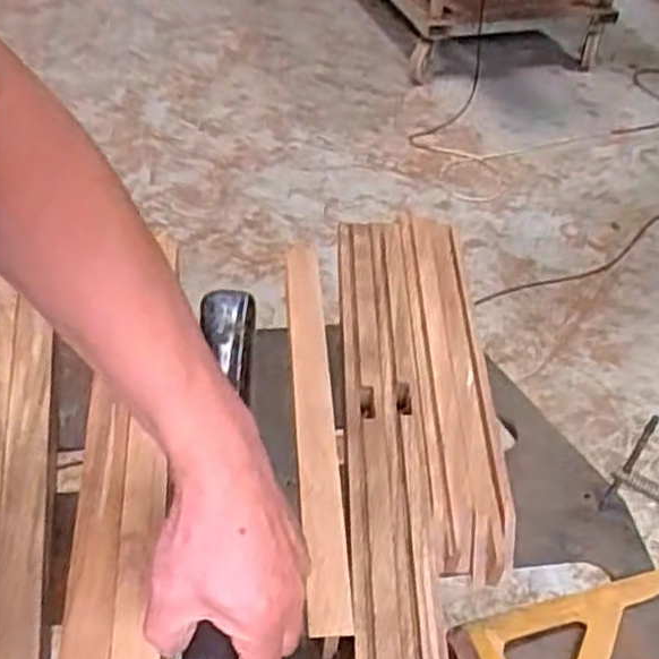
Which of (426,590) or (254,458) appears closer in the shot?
(254,458)

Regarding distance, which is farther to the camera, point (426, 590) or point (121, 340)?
point (426, 590)

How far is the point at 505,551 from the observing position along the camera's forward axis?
51.8cm

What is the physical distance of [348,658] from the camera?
48.8 cm

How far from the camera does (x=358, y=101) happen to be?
2757 mm

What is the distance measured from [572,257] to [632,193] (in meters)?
0.326

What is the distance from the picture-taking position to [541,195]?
2.331 meters

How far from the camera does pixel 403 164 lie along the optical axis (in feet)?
8.122

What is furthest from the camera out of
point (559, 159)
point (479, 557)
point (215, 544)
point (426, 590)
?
point (559, 159)

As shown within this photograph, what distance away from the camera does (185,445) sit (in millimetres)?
406

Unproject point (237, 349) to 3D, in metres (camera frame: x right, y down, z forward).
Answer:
(-0.060, 0.015, 0.527)

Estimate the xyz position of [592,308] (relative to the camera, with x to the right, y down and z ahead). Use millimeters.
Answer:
(654, -46, 1992)

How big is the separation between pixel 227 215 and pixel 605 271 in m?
1.018

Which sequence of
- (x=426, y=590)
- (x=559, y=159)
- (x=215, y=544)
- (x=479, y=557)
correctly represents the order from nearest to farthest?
1. (x=215, y=544)
2. (x=426, y=590)
3. (x=479, y=557)
4. (x=559, y=159)

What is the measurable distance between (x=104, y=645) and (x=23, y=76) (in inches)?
12.31

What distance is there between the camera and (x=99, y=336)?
0.409 m

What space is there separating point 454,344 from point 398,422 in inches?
4.32

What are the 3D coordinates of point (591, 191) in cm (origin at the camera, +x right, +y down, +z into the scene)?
(75.1, -38.3, 234.1)

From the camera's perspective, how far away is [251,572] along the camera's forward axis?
40.1cm

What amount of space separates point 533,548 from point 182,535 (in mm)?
284

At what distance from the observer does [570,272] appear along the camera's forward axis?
6.884 feet

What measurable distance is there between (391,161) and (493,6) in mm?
614
